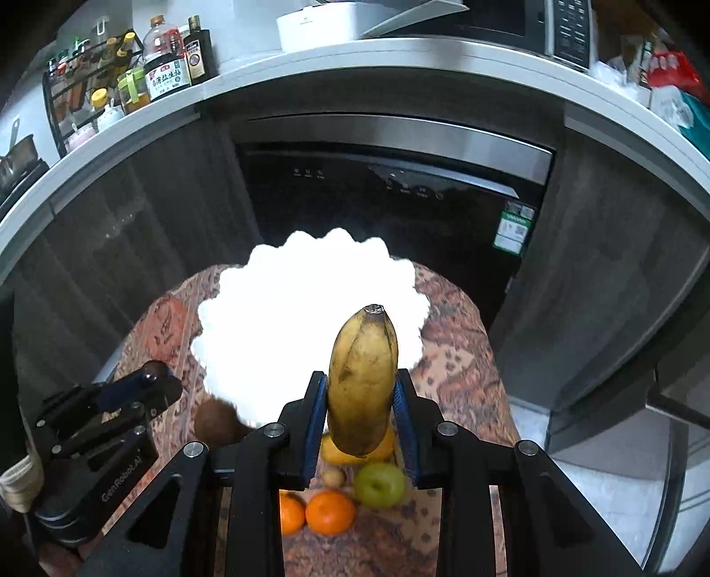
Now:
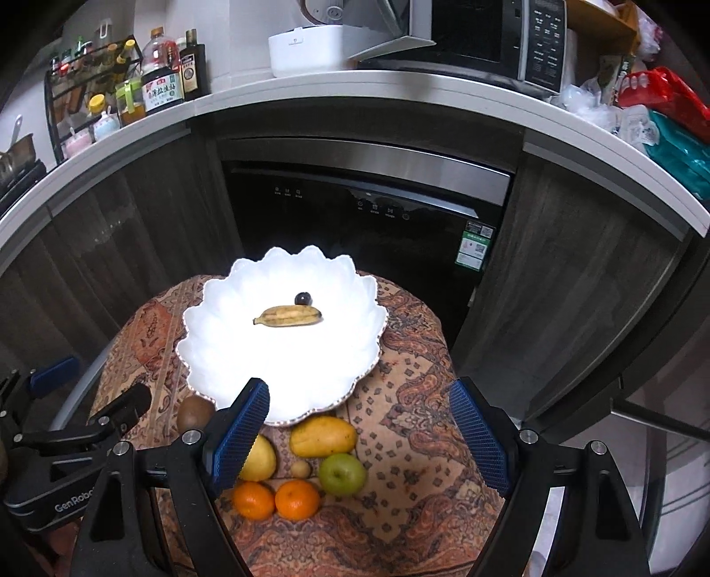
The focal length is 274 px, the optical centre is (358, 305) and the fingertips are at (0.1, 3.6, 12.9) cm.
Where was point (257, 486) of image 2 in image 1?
[286, 497]
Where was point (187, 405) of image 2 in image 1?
[204, 408]
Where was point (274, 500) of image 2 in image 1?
[304, 513]
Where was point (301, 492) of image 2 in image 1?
[334, 504]
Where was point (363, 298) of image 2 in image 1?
[400, 284]
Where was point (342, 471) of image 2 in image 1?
[381, 481]
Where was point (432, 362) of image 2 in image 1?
[474, 355]
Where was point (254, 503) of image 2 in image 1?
[283, 516]
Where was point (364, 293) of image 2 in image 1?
[401, 279]
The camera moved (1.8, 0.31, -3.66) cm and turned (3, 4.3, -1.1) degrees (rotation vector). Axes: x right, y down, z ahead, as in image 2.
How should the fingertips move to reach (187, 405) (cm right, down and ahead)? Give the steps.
Same point in image 1: (204, 408)
Lens distortion: too large to triangulate
Depth by eye ≈ 27.1 cm
Right of the camera ≈ -21.0 cm
Down from the camera ≈ 12.2 cm
From the fingertips = (right, down, depth) - fingertips = (-21.0, 12.2, 27.1) - (0.1, 3.6, 12.9) = (-21.1, 8.6, 14.2) cm
Between the fingers? no
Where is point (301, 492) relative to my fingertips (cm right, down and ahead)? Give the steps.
Same point in image 1: (334, 504)
Lens distortion: too large to triangulate
Depth by eye ≈ 22.5 cm
Right of the camera ≈ -5.8 cm
Down from the camera ≈ 18.8 cm
From the fingertips = (right, down, depth) - fingertips = (-5.8, 18.8, 22.5) - (0.1, 3.6, 12.9) = (-5.9, 15.2, 9.6) cm
Between the fingers? no
